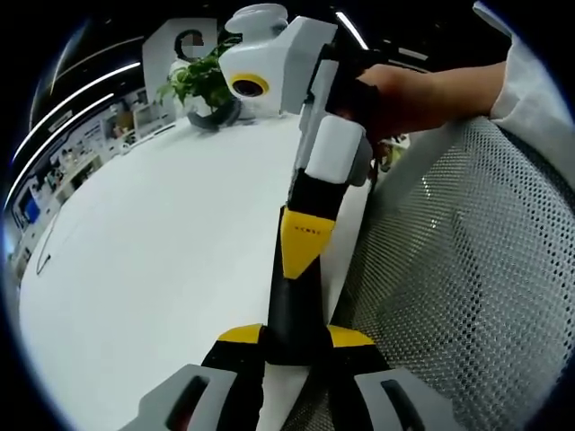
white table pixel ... (163, 251)
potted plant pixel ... (202, 81)
